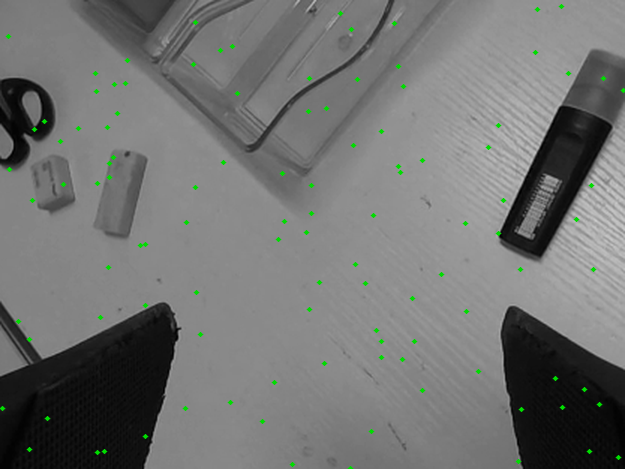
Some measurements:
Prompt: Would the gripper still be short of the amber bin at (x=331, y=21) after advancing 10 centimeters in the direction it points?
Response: yes

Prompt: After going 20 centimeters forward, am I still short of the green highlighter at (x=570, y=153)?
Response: no

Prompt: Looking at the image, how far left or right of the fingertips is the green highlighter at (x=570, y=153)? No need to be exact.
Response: right 11 centimeters

